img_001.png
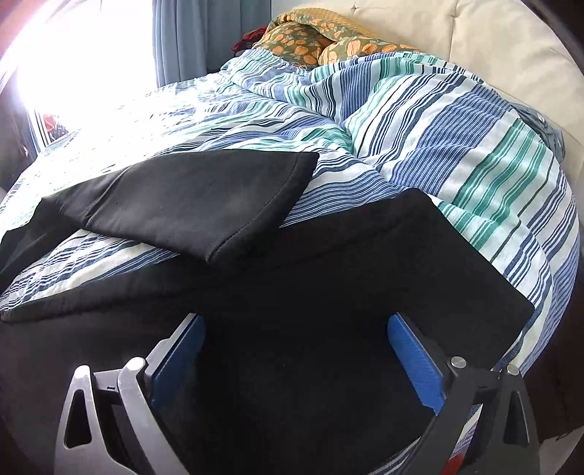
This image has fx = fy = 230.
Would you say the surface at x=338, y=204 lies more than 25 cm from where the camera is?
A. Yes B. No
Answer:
B
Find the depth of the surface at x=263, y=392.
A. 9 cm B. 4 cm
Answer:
A
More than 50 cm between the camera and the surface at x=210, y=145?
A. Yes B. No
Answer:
B
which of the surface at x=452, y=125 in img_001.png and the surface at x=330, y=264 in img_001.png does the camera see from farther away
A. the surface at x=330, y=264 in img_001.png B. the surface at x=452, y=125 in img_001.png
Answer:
B
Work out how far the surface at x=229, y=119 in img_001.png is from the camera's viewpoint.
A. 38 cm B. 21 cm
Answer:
A
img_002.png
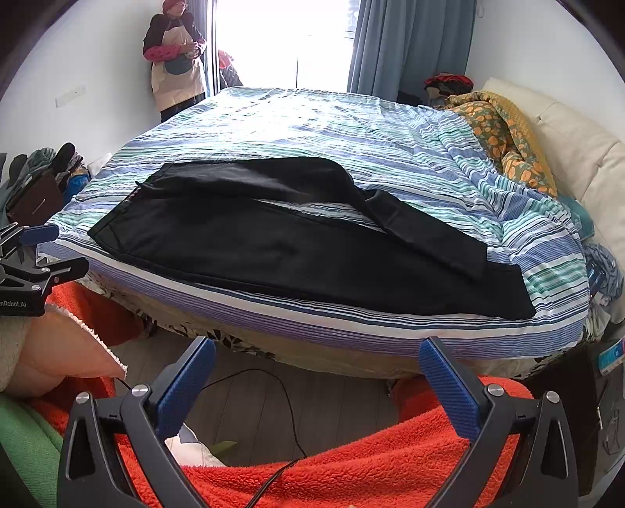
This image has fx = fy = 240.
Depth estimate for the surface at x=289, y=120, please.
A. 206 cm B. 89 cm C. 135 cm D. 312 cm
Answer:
B
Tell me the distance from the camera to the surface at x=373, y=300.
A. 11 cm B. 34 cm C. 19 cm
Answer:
B
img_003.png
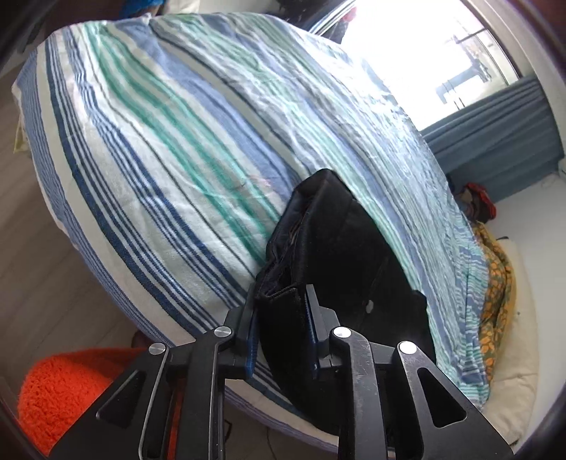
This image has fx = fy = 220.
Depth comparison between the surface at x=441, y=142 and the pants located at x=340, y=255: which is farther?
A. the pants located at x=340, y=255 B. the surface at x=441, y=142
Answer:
B
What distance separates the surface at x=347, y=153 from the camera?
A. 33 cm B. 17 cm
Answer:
A
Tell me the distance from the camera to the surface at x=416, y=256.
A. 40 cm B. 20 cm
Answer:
A
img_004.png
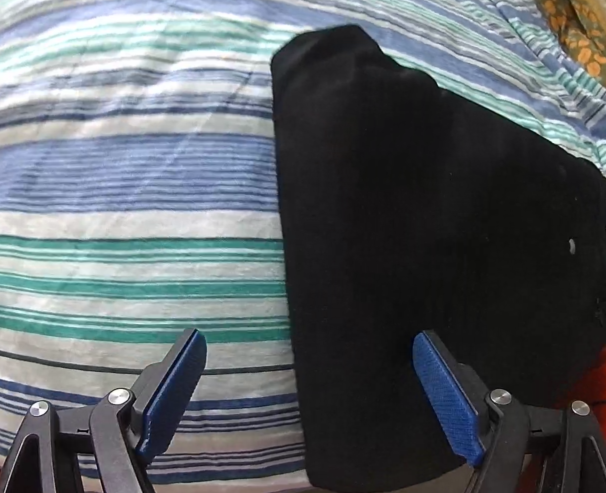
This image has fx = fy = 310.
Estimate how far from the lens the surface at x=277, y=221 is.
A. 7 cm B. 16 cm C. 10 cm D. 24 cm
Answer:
B
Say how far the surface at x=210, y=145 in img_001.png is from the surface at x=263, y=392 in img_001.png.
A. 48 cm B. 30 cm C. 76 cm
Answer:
B
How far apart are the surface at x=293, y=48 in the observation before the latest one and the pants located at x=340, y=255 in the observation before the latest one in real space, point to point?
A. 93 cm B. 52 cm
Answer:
B
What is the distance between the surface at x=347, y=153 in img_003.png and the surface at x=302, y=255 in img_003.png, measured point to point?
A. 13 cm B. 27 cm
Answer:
B
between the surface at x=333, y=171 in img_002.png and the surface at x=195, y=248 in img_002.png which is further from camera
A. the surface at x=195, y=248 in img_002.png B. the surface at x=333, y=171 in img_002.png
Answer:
B
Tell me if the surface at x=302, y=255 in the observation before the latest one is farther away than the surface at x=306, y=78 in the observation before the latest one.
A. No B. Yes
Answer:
A
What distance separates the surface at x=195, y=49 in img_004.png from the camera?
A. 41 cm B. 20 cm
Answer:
B
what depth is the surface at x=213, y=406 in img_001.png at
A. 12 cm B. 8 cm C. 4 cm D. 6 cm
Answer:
B
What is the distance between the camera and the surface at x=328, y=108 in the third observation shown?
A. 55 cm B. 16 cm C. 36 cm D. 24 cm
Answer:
C
